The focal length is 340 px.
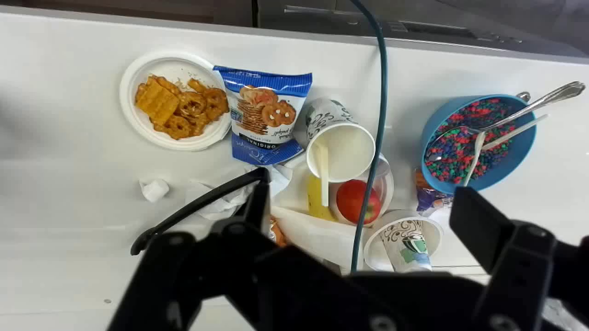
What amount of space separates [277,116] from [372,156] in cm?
13.8

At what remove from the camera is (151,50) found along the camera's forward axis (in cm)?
43.6

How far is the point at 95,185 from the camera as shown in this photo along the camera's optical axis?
0.545 m

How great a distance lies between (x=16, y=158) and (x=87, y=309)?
380mm

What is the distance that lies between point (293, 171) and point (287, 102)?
0.163 metres

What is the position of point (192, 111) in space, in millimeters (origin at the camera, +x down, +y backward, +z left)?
(-79, -480, 148)

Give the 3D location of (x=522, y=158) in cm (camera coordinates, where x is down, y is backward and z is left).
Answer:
(-1.3, -54.5, -36.3)

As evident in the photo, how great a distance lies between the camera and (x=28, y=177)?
0.520 meters

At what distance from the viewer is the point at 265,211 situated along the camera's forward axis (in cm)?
13.7

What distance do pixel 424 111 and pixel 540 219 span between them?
16.37 inches

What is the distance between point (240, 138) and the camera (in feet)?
1.586

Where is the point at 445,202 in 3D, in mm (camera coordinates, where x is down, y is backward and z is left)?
(67, -632, -277)

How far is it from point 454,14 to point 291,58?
1009 mm

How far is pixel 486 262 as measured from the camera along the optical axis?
13.1 cm

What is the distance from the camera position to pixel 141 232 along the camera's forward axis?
24.18 inches

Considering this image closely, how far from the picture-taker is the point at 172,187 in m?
0.564

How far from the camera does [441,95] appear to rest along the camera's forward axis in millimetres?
521

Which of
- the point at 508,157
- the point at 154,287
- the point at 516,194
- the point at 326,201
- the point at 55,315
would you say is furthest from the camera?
the point at 55,315

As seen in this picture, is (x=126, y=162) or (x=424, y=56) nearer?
(x=424, y=56)

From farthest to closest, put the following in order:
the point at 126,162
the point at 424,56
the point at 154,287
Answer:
the point at 126,162 → the point at 424,56 → the point at 154,287

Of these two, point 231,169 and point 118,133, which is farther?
point 231,169

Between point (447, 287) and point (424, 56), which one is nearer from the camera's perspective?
point (447, 287)

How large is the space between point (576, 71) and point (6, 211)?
36.61 inches
